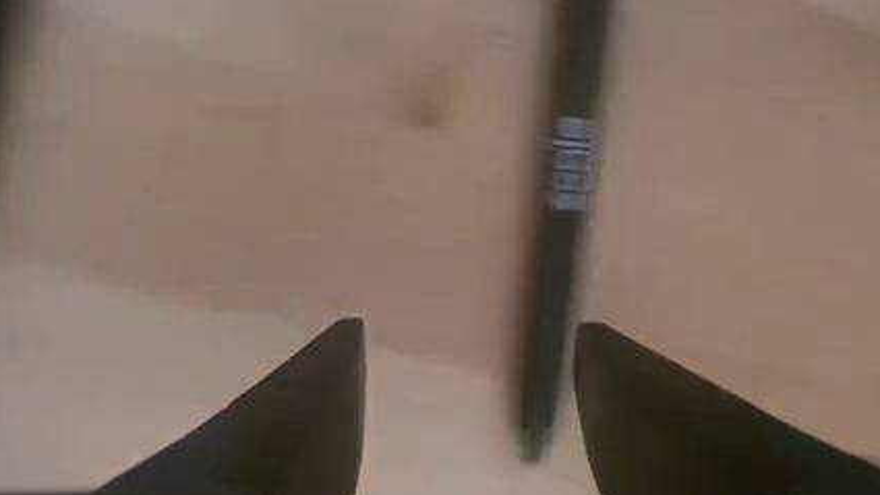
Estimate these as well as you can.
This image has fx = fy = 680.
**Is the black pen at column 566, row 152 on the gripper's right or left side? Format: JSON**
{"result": "right"}

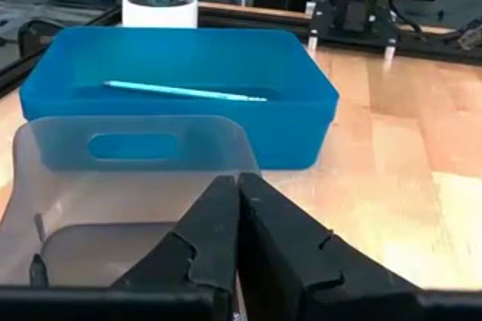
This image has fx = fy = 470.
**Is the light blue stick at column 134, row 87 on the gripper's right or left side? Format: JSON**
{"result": "left"}

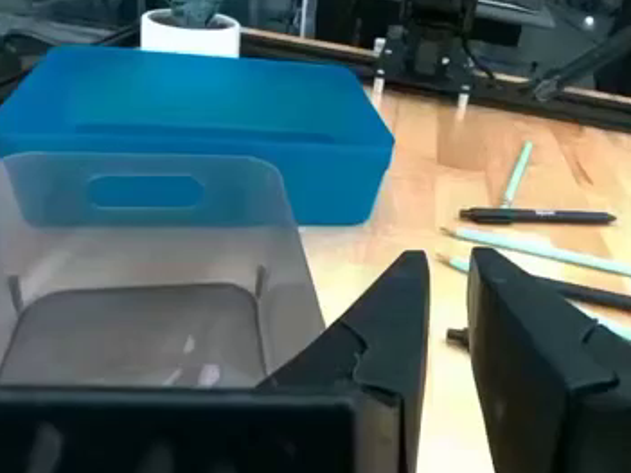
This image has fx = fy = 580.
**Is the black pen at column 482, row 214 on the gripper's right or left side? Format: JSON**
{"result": "right"}

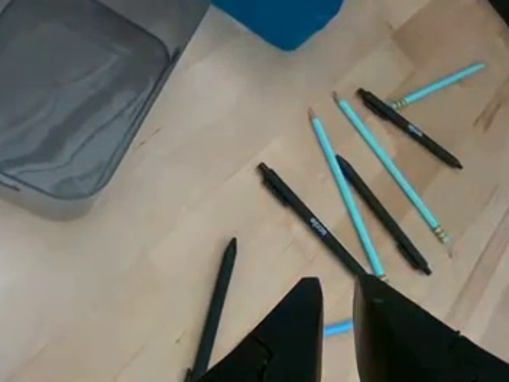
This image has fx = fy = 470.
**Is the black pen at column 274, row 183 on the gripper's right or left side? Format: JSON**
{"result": "left"}

